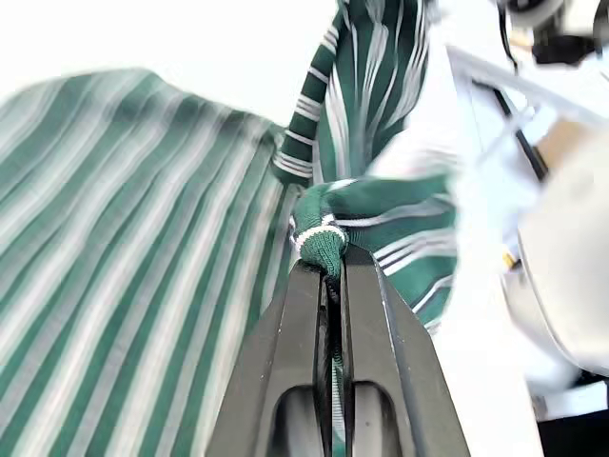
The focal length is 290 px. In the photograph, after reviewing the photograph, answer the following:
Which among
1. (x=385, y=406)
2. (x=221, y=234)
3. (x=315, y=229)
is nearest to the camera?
(x=385, y=406)

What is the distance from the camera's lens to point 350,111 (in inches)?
5.72

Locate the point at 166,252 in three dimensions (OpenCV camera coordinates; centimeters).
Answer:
(-10.2, 0.6, 20.0)

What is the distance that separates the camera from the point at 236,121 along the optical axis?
27.9 cm

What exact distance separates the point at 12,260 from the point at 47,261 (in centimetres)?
1.7

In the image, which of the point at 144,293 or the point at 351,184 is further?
the point at 144,293

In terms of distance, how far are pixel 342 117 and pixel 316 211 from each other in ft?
0.26

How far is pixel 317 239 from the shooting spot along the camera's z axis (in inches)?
3.10

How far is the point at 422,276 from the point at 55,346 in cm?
19.3

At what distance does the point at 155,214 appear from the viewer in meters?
0.21

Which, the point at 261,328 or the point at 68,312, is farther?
the point at 68,312

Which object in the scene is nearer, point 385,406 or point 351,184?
point 385,406

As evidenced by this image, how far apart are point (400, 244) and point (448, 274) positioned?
0.105 feet

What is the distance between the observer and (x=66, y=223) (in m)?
0.19

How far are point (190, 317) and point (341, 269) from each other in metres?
0.14

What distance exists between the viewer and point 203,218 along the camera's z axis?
0.727 ft

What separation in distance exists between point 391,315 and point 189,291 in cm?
16.4

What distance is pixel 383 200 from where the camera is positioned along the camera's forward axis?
112 mm

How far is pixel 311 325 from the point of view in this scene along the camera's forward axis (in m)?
0.06

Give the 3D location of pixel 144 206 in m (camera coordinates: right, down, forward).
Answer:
(-0.124, -0.028, 0.212)

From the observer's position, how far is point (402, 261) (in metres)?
0.12

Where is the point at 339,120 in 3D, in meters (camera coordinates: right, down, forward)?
(0.013, -0.062, 0.145)

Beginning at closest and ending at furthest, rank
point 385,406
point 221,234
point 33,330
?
point 385,406 → point 33,330 → point 221,234
